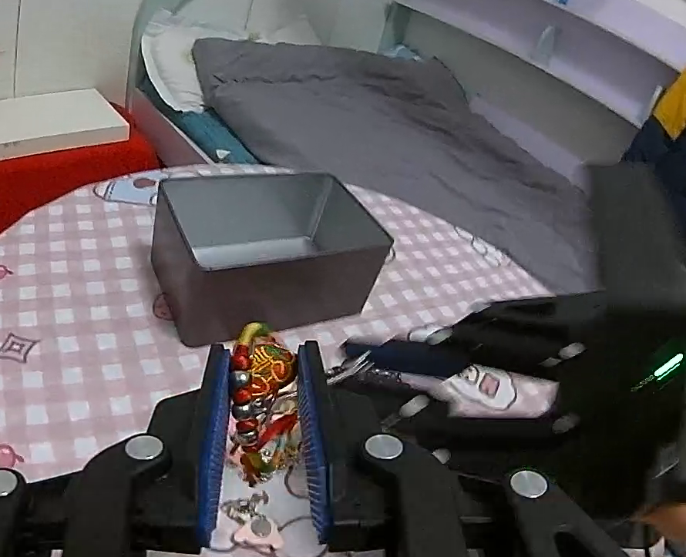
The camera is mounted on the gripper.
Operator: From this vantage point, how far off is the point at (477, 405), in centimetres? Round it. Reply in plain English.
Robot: The point at (477, 405) lies at roughly 32 centimetres from the camera.
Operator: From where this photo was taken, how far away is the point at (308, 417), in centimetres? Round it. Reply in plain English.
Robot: The distance from the camera to the point at (308, 417) is 9 centimetres.
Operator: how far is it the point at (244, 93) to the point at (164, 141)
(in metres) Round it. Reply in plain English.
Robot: Measured point to point, the point at (244, 93) and the point at (164, 141) are 0.27 metres apart.
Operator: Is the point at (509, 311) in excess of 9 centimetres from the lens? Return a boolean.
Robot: True
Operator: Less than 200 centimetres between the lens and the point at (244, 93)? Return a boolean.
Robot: True
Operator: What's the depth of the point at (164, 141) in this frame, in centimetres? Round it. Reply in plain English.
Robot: From the lens, the point at (164, 141) is about 122 centimetres away.
